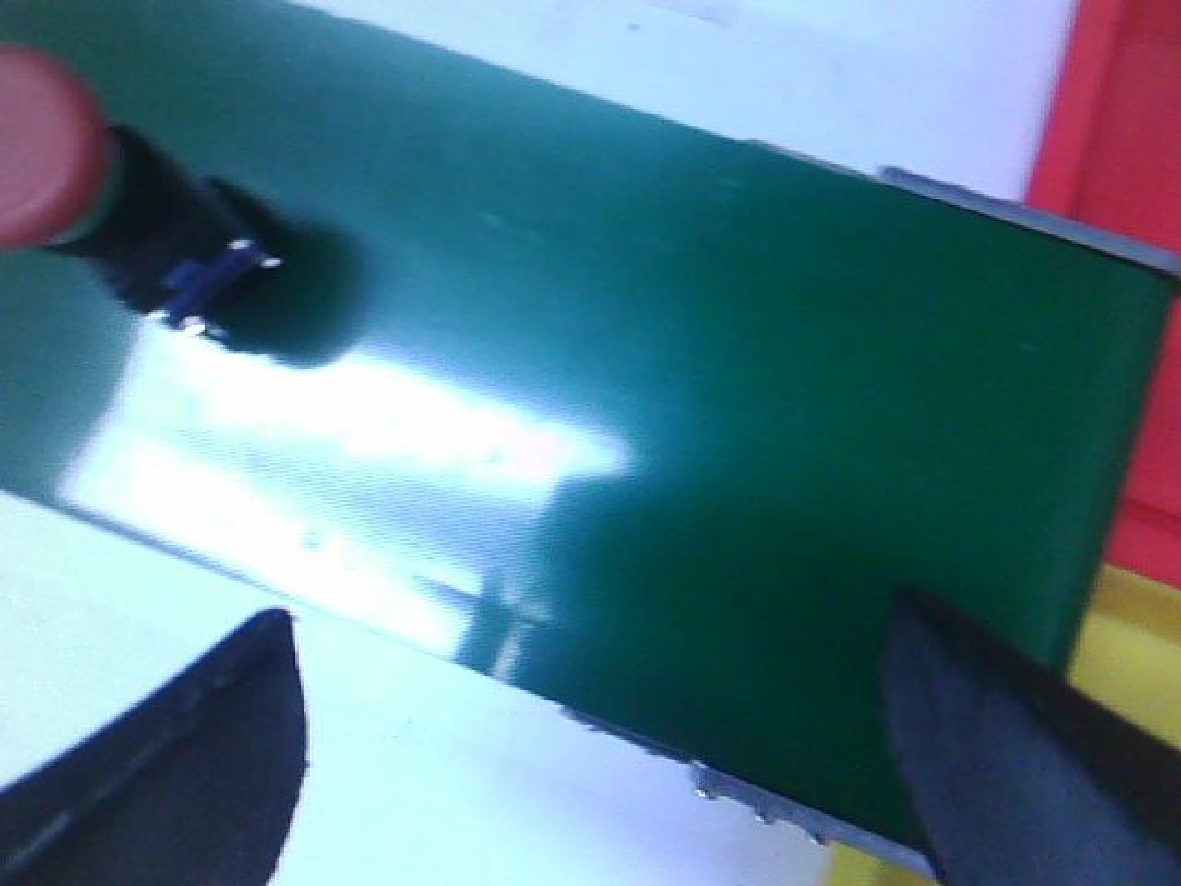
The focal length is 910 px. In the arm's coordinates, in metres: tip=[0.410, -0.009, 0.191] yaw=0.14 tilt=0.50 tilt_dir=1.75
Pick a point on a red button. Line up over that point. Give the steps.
Red button: pixel (50, 115)
Where the gripper would land: (614, 615)
Gap right in the image ≈ -0.096 m
Gap up in the image ≈ 0.094 m
Image right, in the arm's axes = (cos(yaw), sin(yaw)) = (cos(0.14), sin(0.14)) = (0.990, 0.140)
Image up, in the arm's axes = (-sin(yaw), cos(yaw)) = (-0.140, 0.990)
Move = gap right × image right + gap up × image up = -0.096 × (0.990, 0.140) + 0.094 × (-0.140, 0.990) = (-0.108, 0.080) m
Goal = tip + move = (0.410, -0.009) + (-0.108, 0.080) = (0.302, 0.071) m
Distance to move = √((-0.108)² + 0.080²) = 0.134 m
Lined up before the move (within 0.02 m)? 0.134 ≥ 0.02, so no
